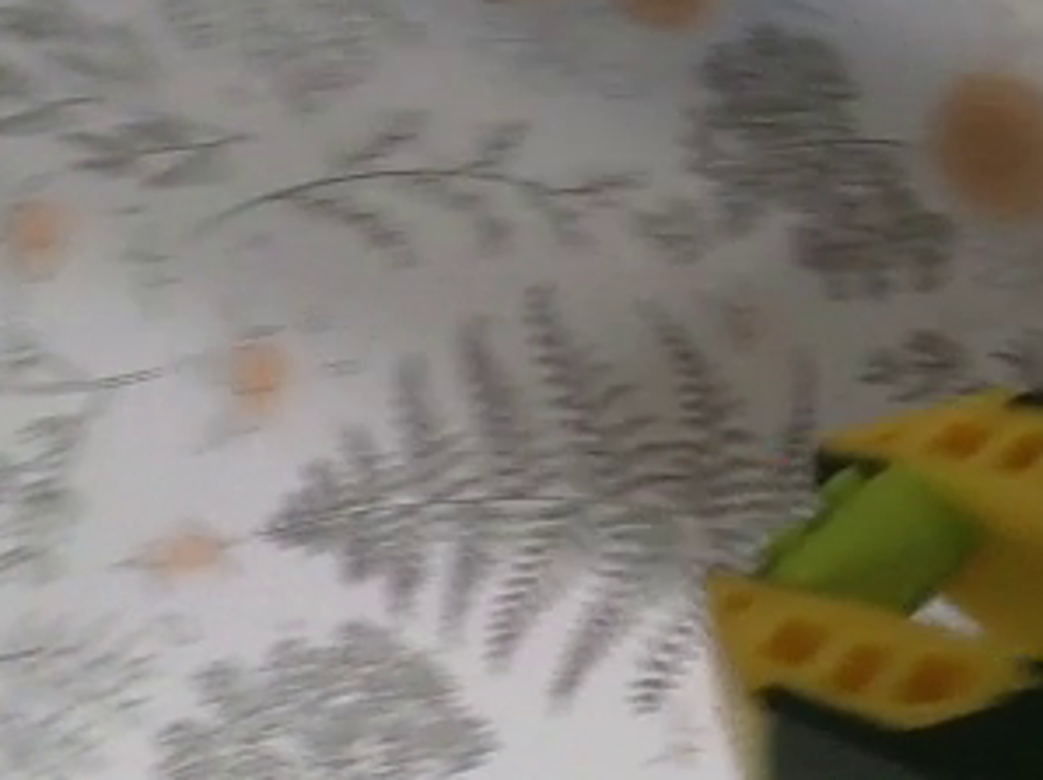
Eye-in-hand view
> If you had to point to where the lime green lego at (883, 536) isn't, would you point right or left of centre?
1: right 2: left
2: left
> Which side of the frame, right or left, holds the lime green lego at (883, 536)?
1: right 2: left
1: right
